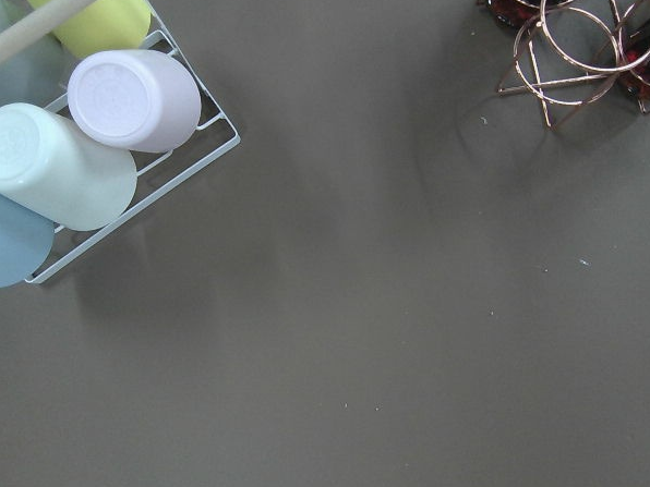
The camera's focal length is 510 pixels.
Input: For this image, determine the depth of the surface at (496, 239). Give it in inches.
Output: Around 17.8 in.
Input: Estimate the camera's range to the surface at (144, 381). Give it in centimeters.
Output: Somewhere near 44.2 cm.
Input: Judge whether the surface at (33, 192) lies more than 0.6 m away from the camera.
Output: No
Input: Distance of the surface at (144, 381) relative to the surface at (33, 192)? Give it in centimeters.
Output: It's about 19.9 cm.
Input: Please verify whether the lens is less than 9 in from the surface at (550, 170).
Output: No
